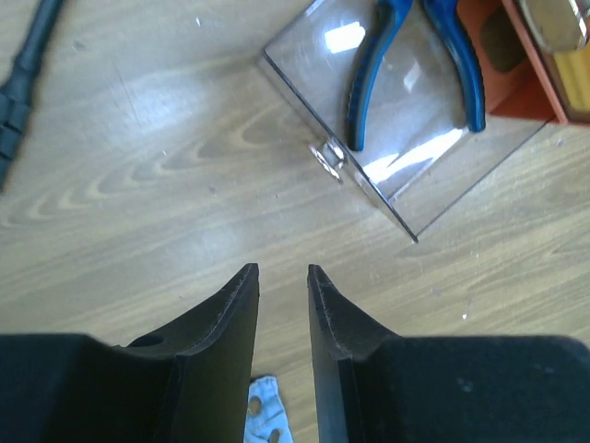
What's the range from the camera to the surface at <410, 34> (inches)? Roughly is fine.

Its depth is about 11 inches.

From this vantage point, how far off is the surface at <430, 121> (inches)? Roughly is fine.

Around 12 inches.

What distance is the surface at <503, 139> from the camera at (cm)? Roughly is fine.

Maybe 31 centimeters.

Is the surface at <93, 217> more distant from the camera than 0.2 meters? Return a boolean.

True

